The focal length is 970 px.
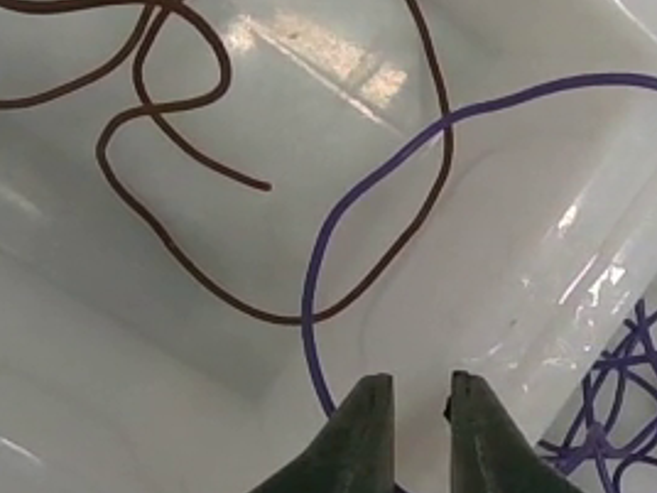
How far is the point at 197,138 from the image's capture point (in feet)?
0.692

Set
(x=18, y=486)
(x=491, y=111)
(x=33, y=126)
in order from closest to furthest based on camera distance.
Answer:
1. (x=18, y=486)
2. (x=491, y=111)
3. (x=33, y=126)

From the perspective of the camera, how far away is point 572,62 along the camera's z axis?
15.8 cm

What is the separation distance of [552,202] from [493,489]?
6.8cm

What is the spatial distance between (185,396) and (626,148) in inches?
4.55

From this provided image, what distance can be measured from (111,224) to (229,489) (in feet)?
0.205

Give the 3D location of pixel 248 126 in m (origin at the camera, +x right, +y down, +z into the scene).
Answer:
(-0.017, -0.026, 0.212)

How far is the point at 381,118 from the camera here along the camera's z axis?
21.5 cm

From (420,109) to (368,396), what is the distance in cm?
10.1

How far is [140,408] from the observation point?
21.1 centimetres

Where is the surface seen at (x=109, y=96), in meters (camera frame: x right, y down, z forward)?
(-0.045, -0.031, 0.207)

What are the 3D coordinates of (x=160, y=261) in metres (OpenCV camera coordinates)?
(-0.036, 0.003, 0.215)

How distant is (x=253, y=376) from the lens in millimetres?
223

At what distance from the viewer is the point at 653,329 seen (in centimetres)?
23.3

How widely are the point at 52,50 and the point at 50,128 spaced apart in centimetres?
1.6

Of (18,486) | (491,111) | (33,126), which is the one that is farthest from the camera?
(33,126)

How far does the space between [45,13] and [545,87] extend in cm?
10.3

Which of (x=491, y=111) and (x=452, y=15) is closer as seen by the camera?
(x=491, y=111)

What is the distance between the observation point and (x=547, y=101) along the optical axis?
0.549ft

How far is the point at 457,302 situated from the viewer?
0.161 m

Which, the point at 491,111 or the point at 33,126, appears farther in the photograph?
the point at 33,126

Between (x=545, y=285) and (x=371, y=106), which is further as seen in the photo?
(x=371, y=106)

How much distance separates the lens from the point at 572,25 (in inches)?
5.92
